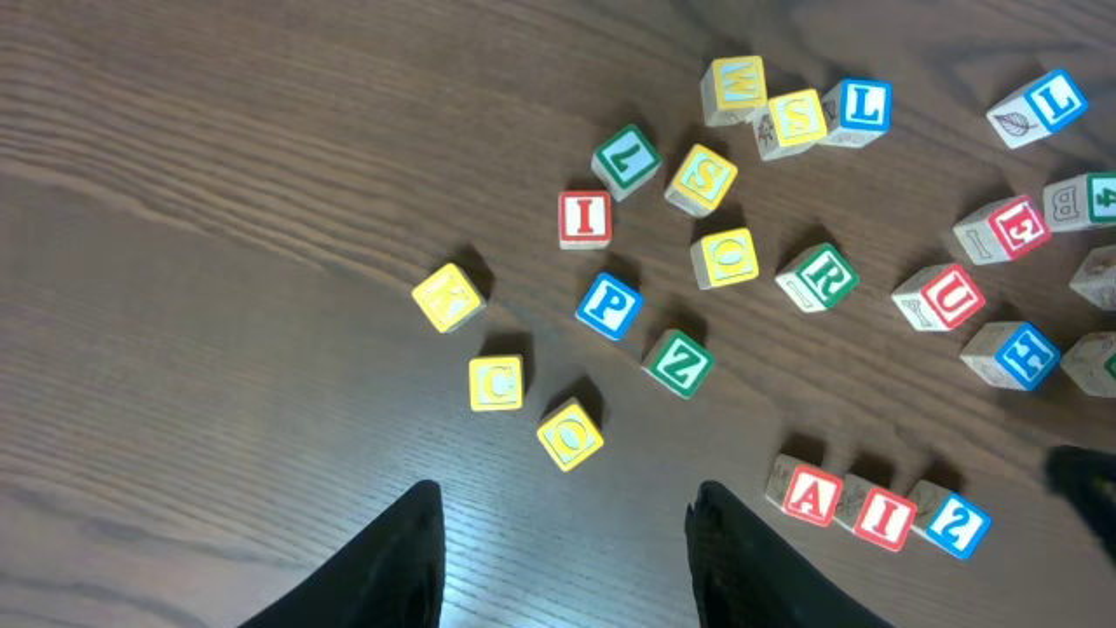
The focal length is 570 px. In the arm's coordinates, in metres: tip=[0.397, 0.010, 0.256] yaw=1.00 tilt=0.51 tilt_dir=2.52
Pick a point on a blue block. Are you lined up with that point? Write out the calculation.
Blue block: at (611, 306)
Where the gripper would land: (547, 391)
Gap right in the picture ~ 0.035 m
Gap up in the picture ~ 0.052 m
Picture right, in the arm's axes = (cos(yaw), sin(yaw)) = (cos(1.00), sin(1.00)) = (0.540, 0.841)
Picture up, in the arm's axes = (-sin(yaw), cos(yaw)) = (-0.841, 0.540)
Move = gap right * picture right + gap up * picture up = 0.035 * (0.540, 0.841) + 0.052 * (-0.841, 0.540) = (-0.025, 0.058) m
Target = tip + move = (0.397, 0.010) + (-0.025, 0.058) = (0.372, 0.068) m
Length of the move = sqrt((-0.025)**2 + 0.058**2) = 0.063 m
Lined up (within 0.02 m)? 0.063 >= 0.02, so no
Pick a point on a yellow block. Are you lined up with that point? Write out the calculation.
Yellow block: at (571, 438)
Where the gripper would land: (547, 391)
Gap right in the picture ~ 0.013 m
Gap up in the picture ~ -0.025 m
Picture right, in the arm's axes = (cos(yaw), sin(yaw)) = (cos(1.00), sin(1.00)) = (0.540, 0.841)
Picture up, in the arm's axes = (-sin(yaw), cos(yaw)) = (-0.841, 0.540)
Move = gap right * picture right + gap up * picture up = 0.013 * (0.540, 0.841) + (-0.025) * (-0.841, 0.540) = (0.028, -0.003) m
Target = tip + move = (0.397, 0.010) + (0.028, -0.003) = (0.425, 0.007) m
Length of the move = sqrt(0.028**2 + (-0.003)**2) = 0.028 m
Lined up (within 0.02 m)? 0.028 >= 0.02, so no
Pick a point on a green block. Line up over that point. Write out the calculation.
Green block: at (680, 360)
Where the gripper would land: (547, 391)
Gap right in the picture ~ 0.076 m
Gap up in the picture ~ 0.022 m
Picture right, in the arm's axes = (cos(yaw), sin(yaw)) = (cos(1.00), sin(1.00)) = (0.540, 0.841)
Picture up, in the arm's axes = (-sin(yaw), cos(yaw)) = (-0.841, 0.540)
Move = gap right * picture right + gap up * picture up = 0.076 * (0.540, 0.841) + 0.022 * (-0.841, 0.540) = (0.023, 0.076) m
Target = tip + move = (0.397, 0.010) + (0.023, 0.076) = (0.420, 0.086) m
Length of the move = sqrt(0.023**2 + 0.076**2) = 0.079 m
Lined up before moving (within 0.02 m)? 0.079 >= 0.02, so no
